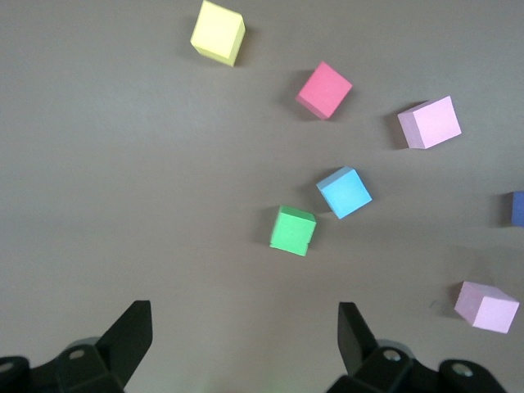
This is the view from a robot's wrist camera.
Input: will need to grip the pink foam cube at <326, 88>, how wide is it
In mm, please. Leave out the unit.
Output: 61
Input: distance camera the pink block at <430, 123>
In mm, please. Leave out the unit.
Output: 486
Input: I'd like the distance from the camera to the light blue cube at <345, 192>. In mm, please. Leave out the unit.
Output: 510
Input: What would you say the width of the light blue cube at <345, 192> is? In mm, please. Leave out the unit.
Output: 62
Input: What's the length of the vector from the pink foam cube at <326, 88> to the pink block at <430, 123>? In mm, please. Leave out the unit.
Output: 170
